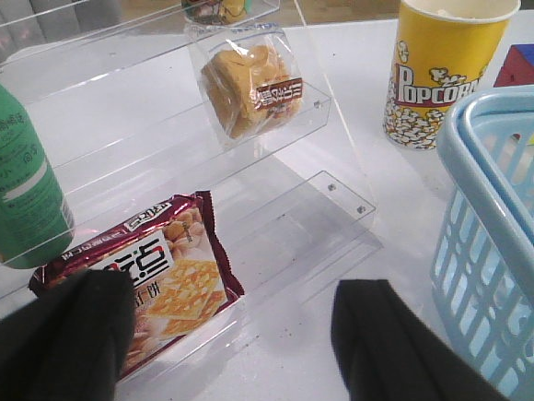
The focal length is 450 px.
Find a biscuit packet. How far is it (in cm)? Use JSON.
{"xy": [168, 248], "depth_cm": 35.2}
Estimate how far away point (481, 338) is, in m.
0.342
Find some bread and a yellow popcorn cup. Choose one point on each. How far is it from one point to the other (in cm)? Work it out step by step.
Bread: at (234, 74), depth ≈ 39.2 cm
Yellow popcorn cup: at (446, 41), depth ≈ 46.5 cm
Gap in the image plane ≈ 22.3 cm
Depth gap = 46.5 - 39.2 = 7.3 cm
Total distance = √(gap in the image plane² + depth gap²) = √(22.3² + 7.3²) = 23.5 cm
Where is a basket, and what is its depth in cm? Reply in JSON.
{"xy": [483, 260], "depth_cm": 31.9}
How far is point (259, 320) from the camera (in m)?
0.424
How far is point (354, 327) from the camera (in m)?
0.094
